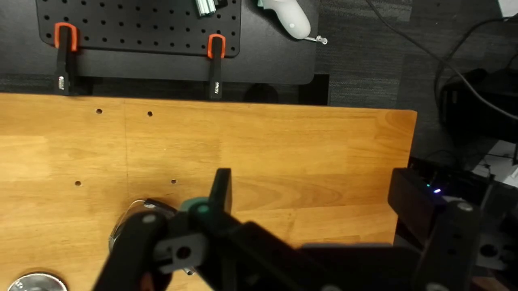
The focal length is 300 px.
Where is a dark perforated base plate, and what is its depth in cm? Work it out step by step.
Position in the image: (159, 26)
Opposite edges: (39, 28), (240, 28)
Span in the image = 240 - 39 = 201 px
Physical span ≈ 30.1 cm
Distance from the camera = focal length × physical span / span in the image = 300 × 30.1 / 201 = 44.9 cm
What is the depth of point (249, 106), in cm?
54.9
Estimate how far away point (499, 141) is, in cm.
153.4
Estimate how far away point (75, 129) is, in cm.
49.0
